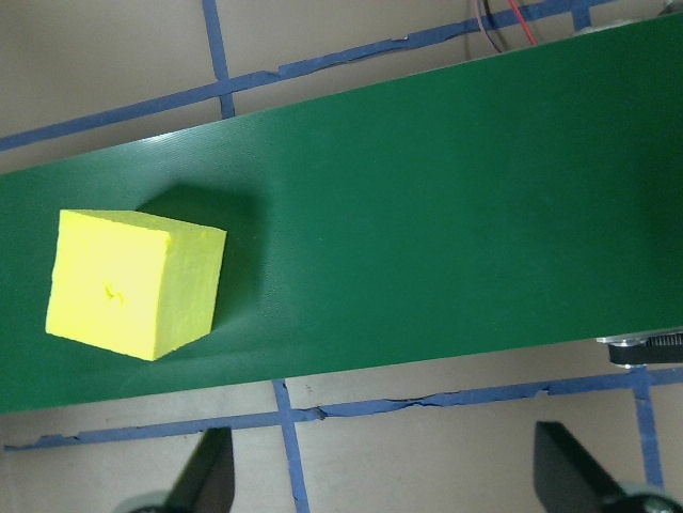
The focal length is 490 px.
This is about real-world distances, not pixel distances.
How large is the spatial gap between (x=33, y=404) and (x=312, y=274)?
0.664 feet

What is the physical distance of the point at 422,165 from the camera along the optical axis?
261 mm

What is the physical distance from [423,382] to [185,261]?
18.6 cm

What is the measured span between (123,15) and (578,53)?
1.020 ft

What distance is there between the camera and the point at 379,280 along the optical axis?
269 mm

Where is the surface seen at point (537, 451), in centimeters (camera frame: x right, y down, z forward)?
(5.6, 5.7, 14.3)

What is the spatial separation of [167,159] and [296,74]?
111mm

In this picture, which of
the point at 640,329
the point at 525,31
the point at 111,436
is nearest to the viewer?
the point at 640,329

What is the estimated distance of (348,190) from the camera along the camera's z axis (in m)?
0.270

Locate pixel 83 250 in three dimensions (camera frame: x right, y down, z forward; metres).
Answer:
(-0.120, -0.002, 0.226)

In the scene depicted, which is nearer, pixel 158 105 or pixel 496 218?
pixel 496 218

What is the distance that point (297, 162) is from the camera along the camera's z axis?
27.4 centimetres

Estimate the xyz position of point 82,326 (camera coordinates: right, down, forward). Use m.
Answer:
(-0.123, 0.033, 0.230)

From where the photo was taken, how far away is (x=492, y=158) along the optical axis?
25.4cm

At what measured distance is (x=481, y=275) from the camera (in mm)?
259

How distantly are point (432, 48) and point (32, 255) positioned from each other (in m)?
0.287

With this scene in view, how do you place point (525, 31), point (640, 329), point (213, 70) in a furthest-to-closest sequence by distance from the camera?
1. point (213, 70)
2. point (525, 31)
3. point (640, 329)

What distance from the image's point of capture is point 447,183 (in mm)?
259

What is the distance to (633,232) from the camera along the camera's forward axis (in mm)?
244

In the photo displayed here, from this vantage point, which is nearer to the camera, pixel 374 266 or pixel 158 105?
pixel 374 266

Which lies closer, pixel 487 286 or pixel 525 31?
pixel 487 286

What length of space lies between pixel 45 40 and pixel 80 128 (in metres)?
0.073

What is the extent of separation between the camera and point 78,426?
1.294 ft
